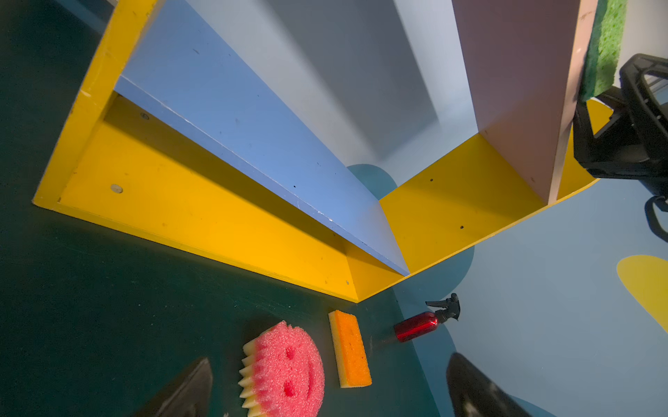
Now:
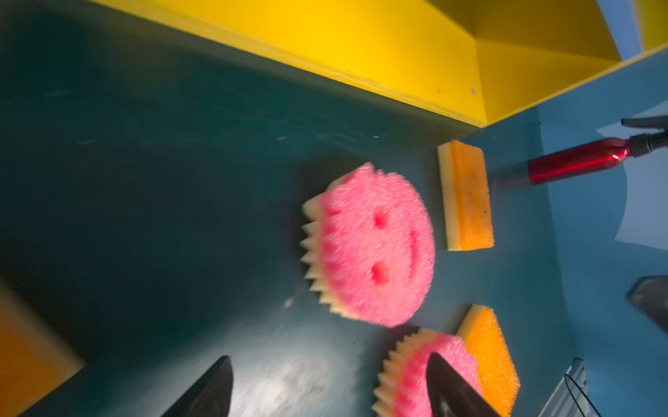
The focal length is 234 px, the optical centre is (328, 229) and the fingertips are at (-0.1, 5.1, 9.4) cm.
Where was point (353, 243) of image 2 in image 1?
[274, 366]
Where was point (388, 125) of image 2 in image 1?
[298, 300]
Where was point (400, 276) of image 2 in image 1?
[302, 392]
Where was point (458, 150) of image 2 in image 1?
[340, 316]
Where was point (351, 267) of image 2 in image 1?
[271, 380]
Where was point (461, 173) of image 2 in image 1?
[343, 331]
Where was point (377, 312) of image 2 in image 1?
[286, 415]
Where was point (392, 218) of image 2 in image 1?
[297, 353]
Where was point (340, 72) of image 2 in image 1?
[269, 272]
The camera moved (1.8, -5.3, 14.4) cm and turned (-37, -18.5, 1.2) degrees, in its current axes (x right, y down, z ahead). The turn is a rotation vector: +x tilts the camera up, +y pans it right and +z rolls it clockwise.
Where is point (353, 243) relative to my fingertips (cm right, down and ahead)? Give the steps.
Match in image 1: (274, 366)
Lens distortion: small, but non-square pixels can throw off triangulation
Depth by eye: about 14.1 cm
Right of the camera = (x - centre x) * depth / focal length = (353 - 328) * 14.1 / 234 = 1.5 cm
Down from the camera = (y - centre y) * depth / focal length = (243 - 229) * 14.1 / 234 = 0.8 cm
From the fingertips = (right, down, depth) - fingertips = (1.5, 0.8, 14.1) - (-0.1, 5.1, 9.4) = (1.6, -4.3, 4.7) cm
Would the fingertips close on that exact spot? no
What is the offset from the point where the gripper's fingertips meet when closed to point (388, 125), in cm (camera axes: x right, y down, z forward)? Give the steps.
Match in image 1: (298, 300)
Lens distortion: small, but non-square pixels can throw off triangulation
Depth by eye: about 22.5 cm
Right of the camera: about 5.7 cm
Down from the camera: about -9.4 cm
From the fingertips = (right, down, depth) - fingertips = (5.7, -9.4, 22.5) - (-0.1, 5.1, 9.4) = (5.8, -14.5, 13.1) cm
Would the fingertips close on that exact spot? no
